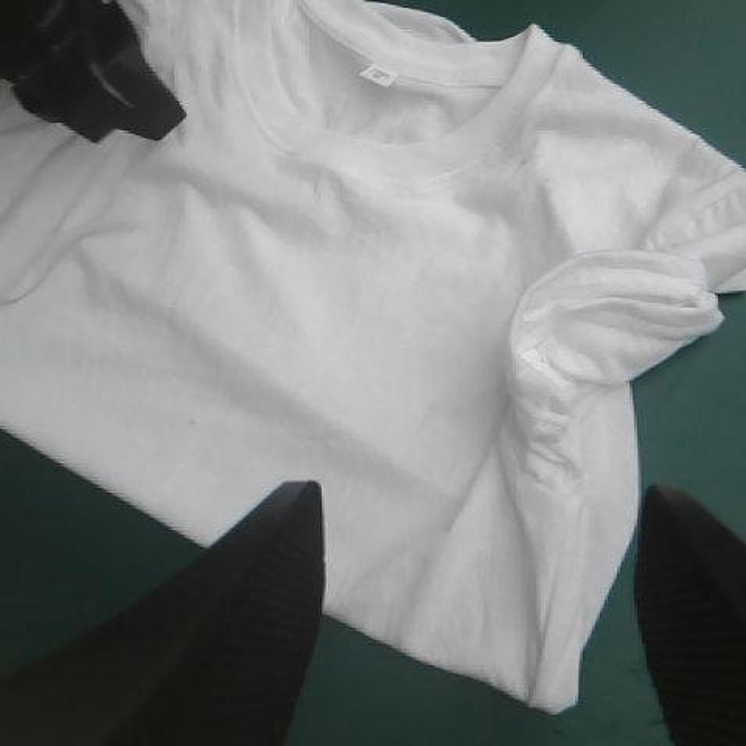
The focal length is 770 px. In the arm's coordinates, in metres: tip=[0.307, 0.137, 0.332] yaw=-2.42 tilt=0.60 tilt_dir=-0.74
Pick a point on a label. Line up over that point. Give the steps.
Label: at (378, 72)
Going straight down, the gripper lands at: (507, 529)
Error right in the image ≈ -0.072 m
Error up in the image ≈ 0.234 m
Image right, in the arm's axes = (cos(yaw), sin(yaw)) = (cos(-2.42), sin(-2.42)) = (-0.751, -0.661)
Image up, in the arm's axes = (-sin(yaw), cos(yaw)) = (0.661, -0.751)
Move = error right × image right + error up × image up = -0.072 × (-0.751, -0.661) + 0.234 × (0.661, -0.751) = (0.209, -0.128) m
Target = tip + move = (0.307, 0.137) + (0.209, -0.128) = (0.516, 0.009) m
Length of the move = √(0.209² + (-0.128)²) = 0.245 m
Lined up to begin with (within 0.02 m)? 0.245 ≥ 0.02, so no
